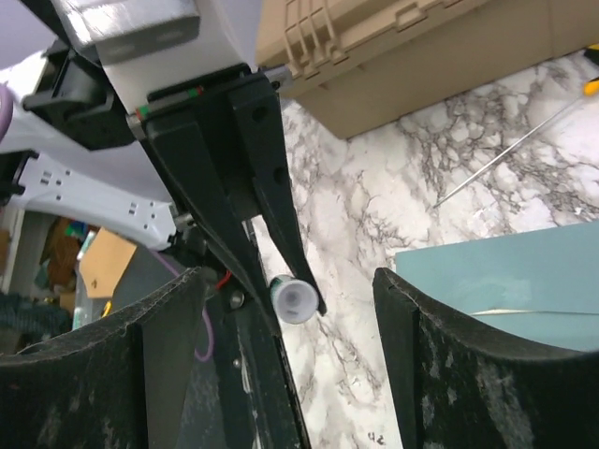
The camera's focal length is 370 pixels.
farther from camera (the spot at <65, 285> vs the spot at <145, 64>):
the spot at <65, 285>
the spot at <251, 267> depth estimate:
18.9cm
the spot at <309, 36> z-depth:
41.6cm
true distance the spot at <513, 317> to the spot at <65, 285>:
267.6cm
